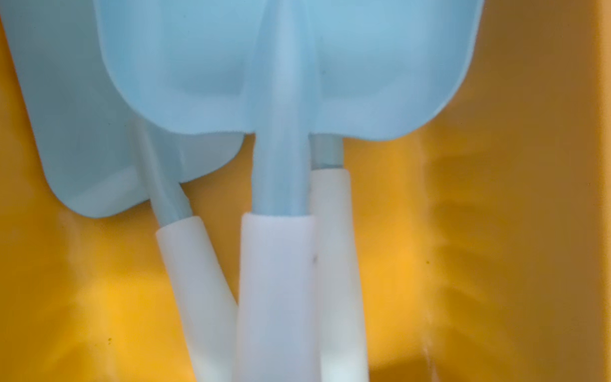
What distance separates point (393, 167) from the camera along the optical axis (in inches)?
5.29

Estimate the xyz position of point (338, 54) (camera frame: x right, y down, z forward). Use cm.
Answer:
(0.8, -3.3, 9.0)

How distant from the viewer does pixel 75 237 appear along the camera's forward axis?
4.61 inches

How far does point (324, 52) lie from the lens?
8.9 centimetres

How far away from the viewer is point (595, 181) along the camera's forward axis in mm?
82

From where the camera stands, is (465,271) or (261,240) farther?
(465,271)

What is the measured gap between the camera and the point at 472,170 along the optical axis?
0.12m

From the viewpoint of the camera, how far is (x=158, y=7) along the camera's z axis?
0.08m

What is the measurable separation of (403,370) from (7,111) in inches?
6.73

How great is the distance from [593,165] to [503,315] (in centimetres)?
5.2

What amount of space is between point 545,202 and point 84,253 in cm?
14.9

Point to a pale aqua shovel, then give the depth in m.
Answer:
(286, 9), 0.083 m

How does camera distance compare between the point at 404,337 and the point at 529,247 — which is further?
the point at 404,337

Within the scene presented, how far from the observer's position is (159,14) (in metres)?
0.08

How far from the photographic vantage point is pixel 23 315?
93 millimetres

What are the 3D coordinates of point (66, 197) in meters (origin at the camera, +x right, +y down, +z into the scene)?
(-0.084, 0.002, 0.109)

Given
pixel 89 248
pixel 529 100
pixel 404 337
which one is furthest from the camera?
pixel 404 337

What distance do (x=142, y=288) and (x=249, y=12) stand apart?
100 mm
